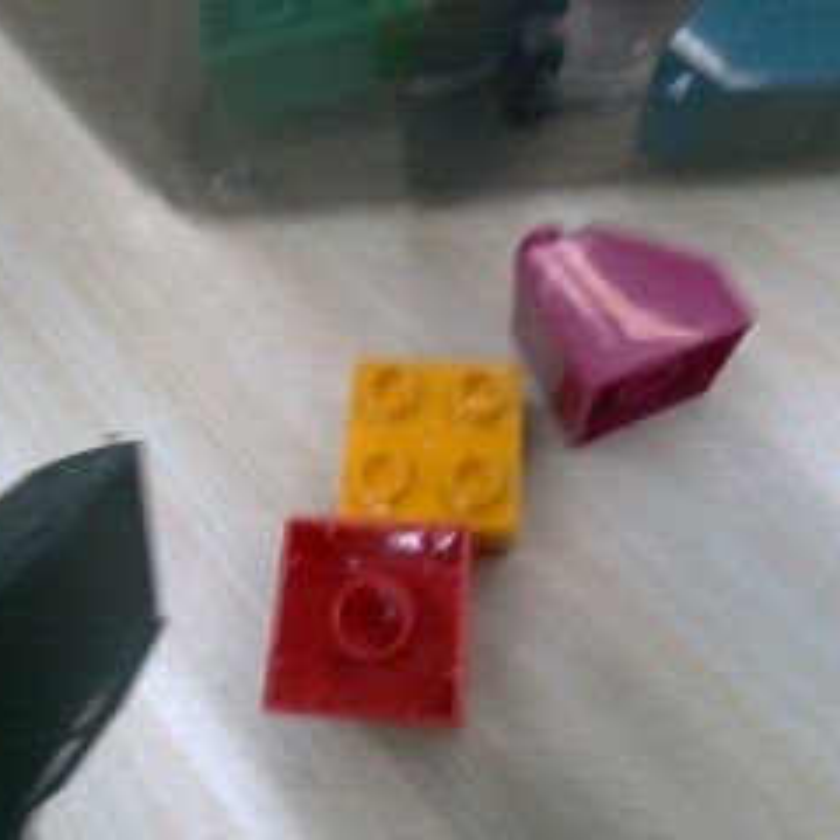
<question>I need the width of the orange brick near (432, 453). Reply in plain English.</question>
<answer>About 3.1 cm across.</answer>
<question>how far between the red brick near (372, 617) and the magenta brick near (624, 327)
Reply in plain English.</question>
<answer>Roughly 6.5 cm.</answer>
